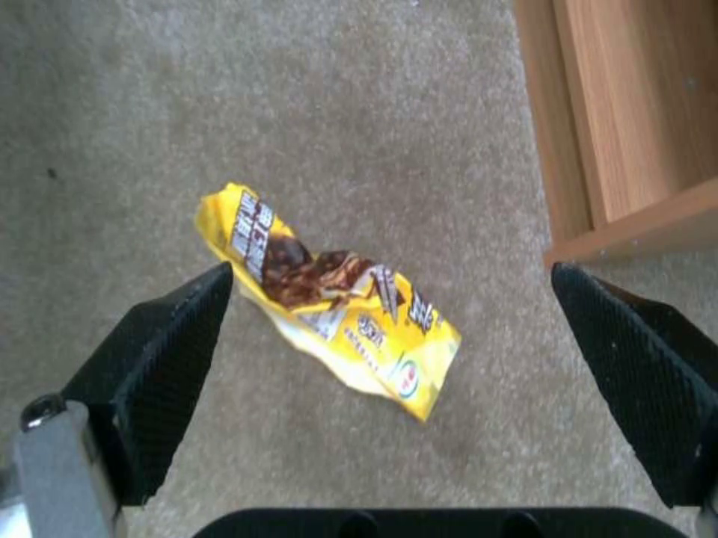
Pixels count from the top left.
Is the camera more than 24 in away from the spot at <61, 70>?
No.
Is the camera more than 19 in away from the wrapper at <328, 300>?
No.
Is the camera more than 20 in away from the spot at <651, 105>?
No.
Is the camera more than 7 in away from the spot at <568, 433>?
Yes.
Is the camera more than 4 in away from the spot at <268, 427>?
Yes.
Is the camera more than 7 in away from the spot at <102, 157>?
Yes.
